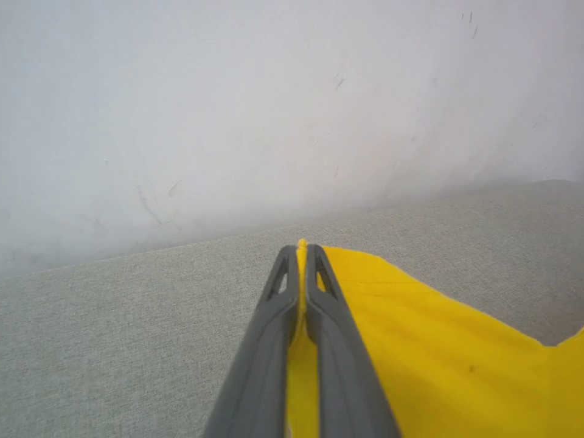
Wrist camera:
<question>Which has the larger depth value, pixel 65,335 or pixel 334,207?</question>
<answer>The more distant is pixel 334,207.</answer>
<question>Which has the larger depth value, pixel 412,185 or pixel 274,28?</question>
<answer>The more distant is pixel 412,185.</answer>
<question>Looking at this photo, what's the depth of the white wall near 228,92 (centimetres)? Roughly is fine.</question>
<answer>Roughly 31 cm from the viewpoint.</answer>
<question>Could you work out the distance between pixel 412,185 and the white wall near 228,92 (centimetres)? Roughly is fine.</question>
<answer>The distance is about 35 cm.</answer>
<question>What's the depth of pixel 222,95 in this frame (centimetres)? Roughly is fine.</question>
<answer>Pixel 222,95 sits about 31 cm away.</answer>
